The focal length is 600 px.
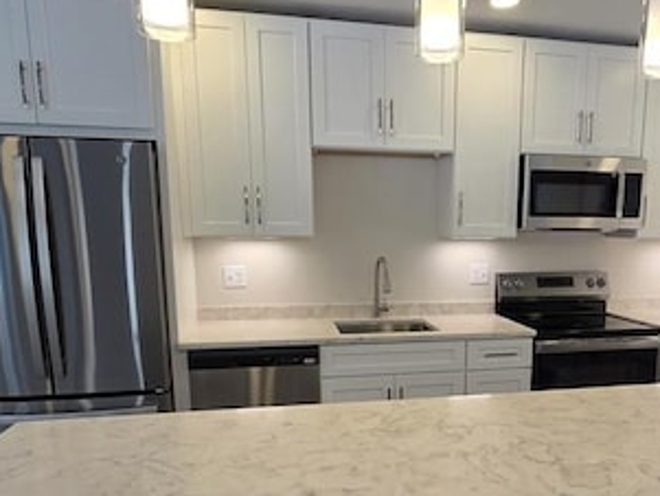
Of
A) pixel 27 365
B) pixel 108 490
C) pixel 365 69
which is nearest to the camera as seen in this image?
pixel 108 490

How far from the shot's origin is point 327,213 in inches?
144

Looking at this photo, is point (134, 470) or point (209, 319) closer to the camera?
point (134, 470)

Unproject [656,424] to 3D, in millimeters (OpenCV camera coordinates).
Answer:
(910, 488, 1508)

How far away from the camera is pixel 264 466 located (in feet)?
4.44

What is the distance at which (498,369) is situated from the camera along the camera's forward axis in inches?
122

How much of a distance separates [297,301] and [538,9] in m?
2.03

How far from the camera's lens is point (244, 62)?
321 centimetres

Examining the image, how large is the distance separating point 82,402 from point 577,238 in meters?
3.00

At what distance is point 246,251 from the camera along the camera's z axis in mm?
3590

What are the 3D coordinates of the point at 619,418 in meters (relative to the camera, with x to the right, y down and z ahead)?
(0.83, 0.49, 1.58)

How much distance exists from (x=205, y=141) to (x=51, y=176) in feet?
2.39

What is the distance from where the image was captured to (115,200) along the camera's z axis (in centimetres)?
281

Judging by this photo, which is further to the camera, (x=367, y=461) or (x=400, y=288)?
(x=400, y=288)

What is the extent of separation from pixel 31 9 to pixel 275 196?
1237 millimetres

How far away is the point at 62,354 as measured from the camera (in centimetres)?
279

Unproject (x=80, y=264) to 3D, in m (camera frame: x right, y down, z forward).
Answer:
(-1.05, 0.10, 2.79)

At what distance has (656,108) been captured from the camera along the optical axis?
3.46 meters

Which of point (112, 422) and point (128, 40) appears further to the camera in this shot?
point (128, 40)

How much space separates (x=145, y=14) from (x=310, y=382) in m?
1.98

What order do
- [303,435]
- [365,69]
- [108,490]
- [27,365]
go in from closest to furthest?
[108,490], [303,435], [27,365], [365,69]

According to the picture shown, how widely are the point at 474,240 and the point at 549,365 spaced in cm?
90

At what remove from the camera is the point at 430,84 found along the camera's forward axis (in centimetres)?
332
